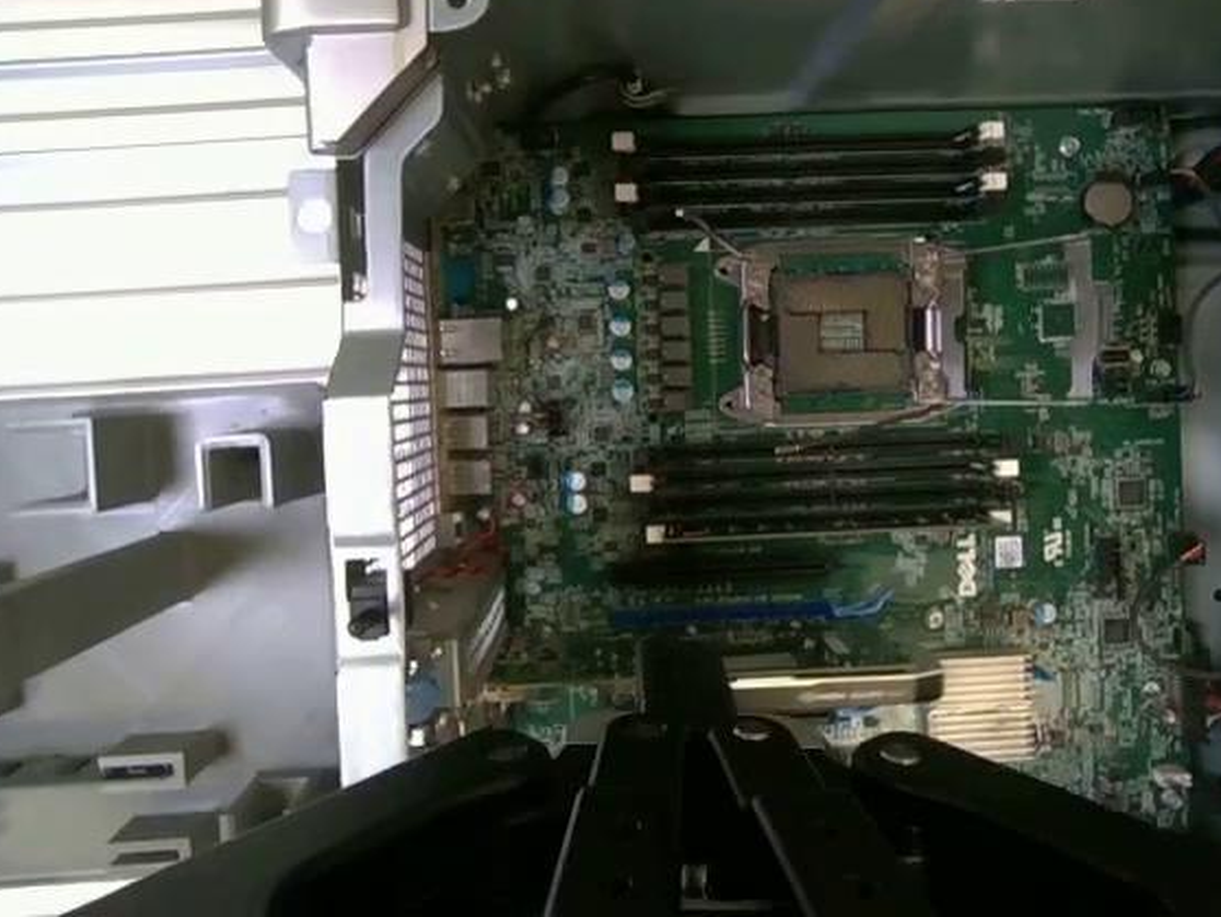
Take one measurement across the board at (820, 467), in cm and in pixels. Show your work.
True size ≈ 28.9 cm
Opposite edges: (493, 467), (1178, 467)
Size in the image = 1178 − 493 = 685 px
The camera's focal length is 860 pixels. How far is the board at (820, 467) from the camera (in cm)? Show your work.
Distance from the camera = focal length × true size / size in the image = 860 × 28.9 / 685 = 36.3 cm
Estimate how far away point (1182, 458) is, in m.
0.36
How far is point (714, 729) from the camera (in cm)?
11.0
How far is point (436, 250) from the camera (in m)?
0.34
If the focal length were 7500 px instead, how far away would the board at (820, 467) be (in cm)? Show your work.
Distance from the camera = focal length × true size / size in the image = 7500 × 28.9 / 685 = 316.4 cm
